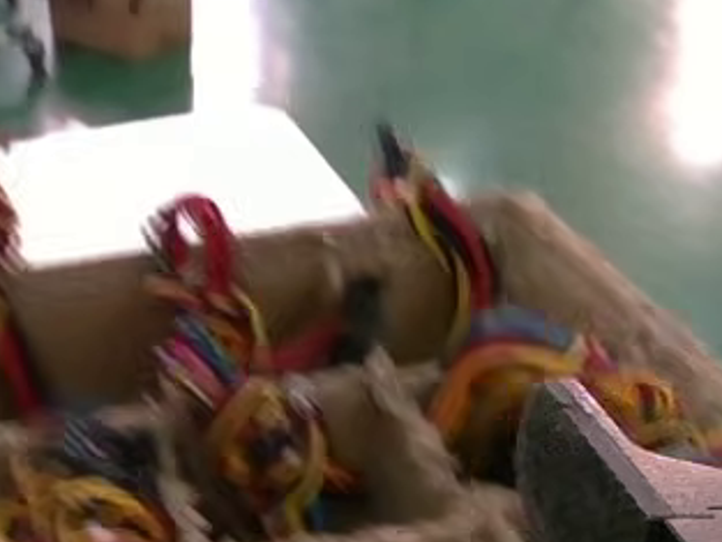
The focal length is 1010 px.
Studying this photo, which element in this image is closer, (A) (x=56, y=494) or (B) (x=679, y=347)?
(A) (x=56, y=494)

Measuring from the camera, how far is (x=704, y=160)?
283.6 cm

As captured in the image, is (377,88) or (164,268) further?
(377,88)

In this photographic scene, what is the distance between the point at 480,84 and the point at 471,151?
410 millimetres

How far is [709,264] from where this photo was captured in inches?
95.98

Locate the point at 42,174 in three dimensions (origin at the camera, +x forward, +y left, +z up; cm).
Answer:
(103.6, 33.7, 10.5)

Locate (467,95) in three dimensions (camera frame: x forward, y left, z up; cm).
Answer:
(306.9, -28.0, 49.6)

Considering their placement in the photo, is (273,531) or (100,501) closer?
(100,501)

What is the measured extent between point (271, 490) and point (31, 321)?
0.465 feet

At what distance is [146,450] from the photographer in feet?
1.225

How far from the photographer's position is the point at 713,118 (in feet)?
9.898

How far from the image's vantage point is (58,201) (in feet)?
3.257

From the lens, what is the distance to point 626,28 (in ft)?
11.519

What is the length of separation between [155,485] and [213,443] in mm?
27

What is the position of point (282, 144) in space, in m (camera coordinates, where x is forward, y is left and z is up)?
(1.129, 0.090, 0.139)

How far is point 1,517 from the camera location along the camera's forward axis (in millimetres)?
336

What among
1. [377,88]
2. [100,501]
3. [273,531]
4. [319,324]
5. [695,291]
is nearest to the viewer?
[100,501]

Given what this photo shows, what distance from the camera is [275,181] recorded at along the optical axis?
3.436 ft

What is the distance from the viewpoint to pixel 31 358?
1.452 ft

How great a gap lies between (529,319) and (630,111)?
271.9 cm

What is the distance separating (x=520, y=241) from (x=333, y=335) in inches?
4.21

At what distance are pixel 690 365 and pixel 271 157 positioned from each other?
0.731 metres

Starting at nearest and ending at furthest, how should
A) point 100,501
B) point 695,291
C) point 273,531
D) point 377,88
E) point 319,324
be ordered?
point 100,501, point 273,531, point 319,324, point 695,291, point 377,88
